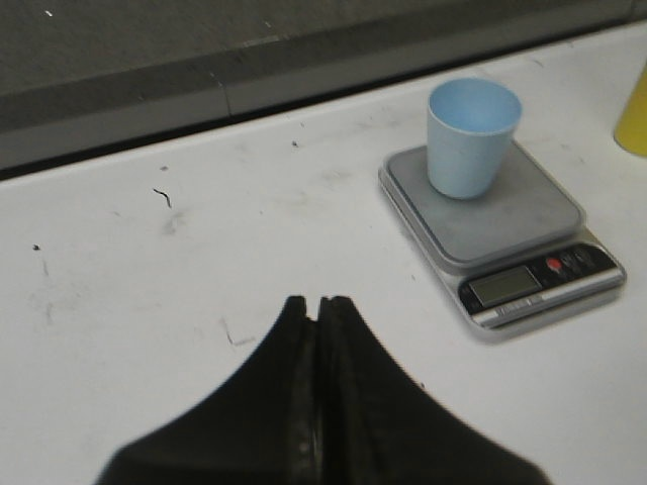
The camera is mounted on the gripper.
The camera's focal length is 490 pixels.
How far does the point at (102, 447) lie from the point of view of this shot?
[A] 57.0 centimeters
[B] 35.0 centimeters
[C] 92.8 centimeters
[B] 35.0 centimeters

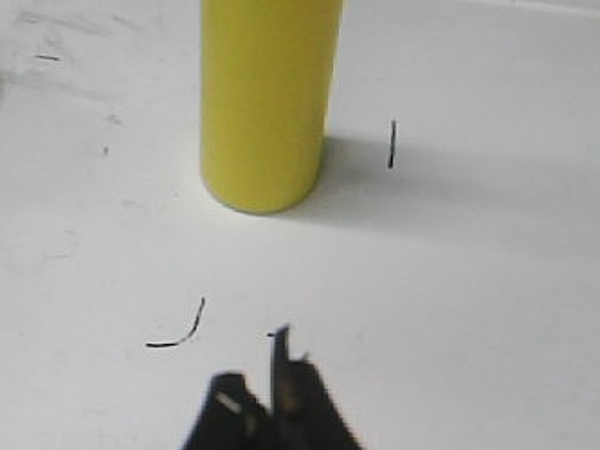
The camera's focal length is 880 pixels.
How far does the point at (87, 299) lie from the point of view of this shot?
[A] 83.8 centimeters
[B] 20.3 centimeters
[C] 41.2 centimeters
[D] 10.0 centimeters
[C] 41.2 centimeters

